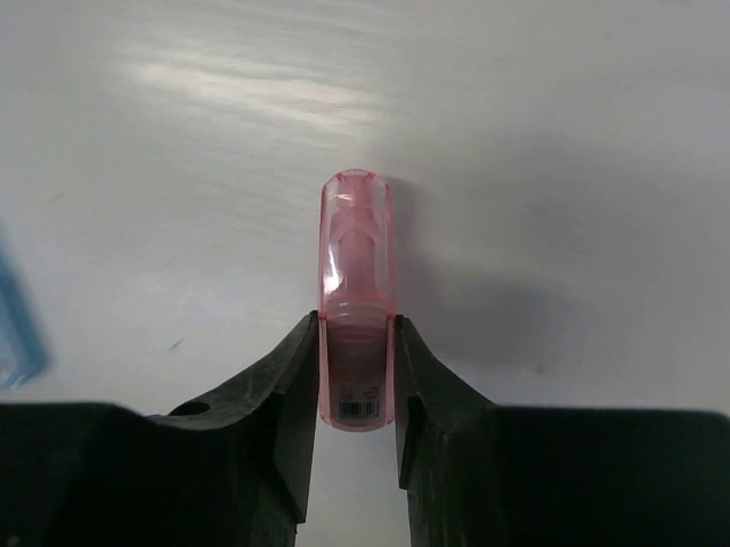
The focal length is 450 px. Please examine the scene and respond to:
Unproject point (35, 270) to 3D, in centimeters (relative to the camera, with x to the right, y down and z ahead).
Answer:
(-13.5, 0.0, 17.7)

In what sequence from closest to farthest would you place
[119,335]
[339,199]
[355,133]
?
[339,199] → [355,133] → [119,335]

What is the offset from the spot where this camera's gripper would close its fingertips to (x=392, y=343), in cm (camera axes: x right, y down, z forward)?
(1.1, 0.3, -1.3)

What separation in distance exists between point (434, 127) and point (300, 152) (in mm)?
48

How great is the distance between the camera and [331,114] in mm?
155

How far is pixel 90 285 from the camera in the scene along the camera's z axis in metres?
0.177

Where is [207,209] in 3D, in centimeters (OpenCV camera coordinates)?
(-6.3, -2.3, 16.6)

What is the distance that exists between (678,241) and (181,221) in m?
0.181

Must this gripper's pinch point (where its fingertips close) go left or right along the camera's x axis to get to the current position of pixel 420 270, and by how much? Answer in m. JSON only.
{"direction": "right", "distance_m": 0.023}

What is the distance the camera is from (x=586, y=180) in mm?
155

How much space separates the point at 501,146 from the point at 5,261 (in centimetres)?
19.5

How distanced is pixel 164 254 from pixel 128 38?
0.252 feet

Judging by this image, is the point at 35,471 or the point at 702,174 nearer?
the point at 35,471

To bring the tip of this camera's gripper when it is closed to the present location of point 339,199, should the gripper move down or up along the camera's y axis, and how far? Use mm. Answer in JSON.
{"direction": "up", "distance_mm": 40}

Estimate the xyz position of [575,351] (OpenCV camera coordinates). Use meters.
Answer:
(0.077, 0.031, 0.171)

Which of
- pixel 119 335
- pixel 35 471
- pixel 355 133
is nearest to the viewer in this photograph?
pixel 35 471

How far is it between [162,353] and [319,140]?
0.107 m

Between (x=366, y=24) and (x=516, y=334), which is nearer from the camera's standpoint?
(x=366, y=24)

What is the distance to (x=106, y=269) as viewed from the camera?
175 millimetres

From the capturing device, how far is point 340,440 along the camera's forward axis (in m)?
0.187

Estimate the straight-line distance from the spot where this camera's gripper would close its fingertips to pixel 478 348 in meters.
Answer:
0.052

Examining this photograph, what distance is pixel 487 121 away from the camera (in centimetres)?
15.3

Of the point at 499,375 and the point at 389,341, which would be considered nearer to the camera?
the point at 389,341

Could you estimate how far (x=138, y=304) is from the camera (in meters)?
0.177

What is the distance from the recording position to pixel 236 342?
179mm

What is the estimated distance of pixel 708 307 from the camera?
163mm

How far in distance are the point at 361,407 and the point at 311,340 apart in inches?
1.30
